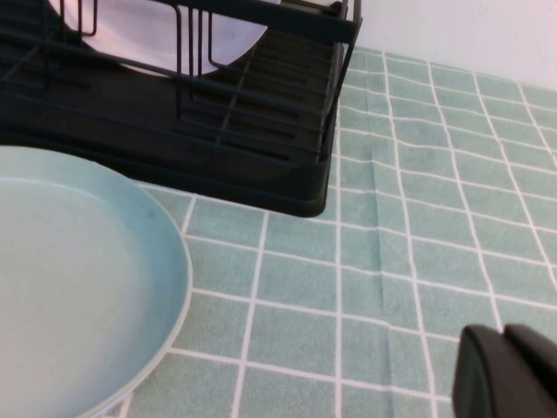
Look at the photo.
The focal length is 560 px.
The camera sees the surface at (x=486, y=355) at a depth of ten centimetres.
The z-distance from the camera to the surface at (x=149, y=321) is twenty-eight centimetres.
Between the surface at (x=79, y=99) and the surface at (x=410, y=139), the more distant from the lens is the surface at (x=410, y=139).
Looking through the camera, the surface at (x=400, y=0) is about sixty centimetres away.
From the lens, the surface at (x=527, y=137) is about fifty-four centimetres away.
From the lens, the surface at (x=141, y=65) is about forty-one centimetres away.
Measured point to point, the surface at (x=400, y=0) and the surface at (x=410, y=139) are nineteen centimetres apart.
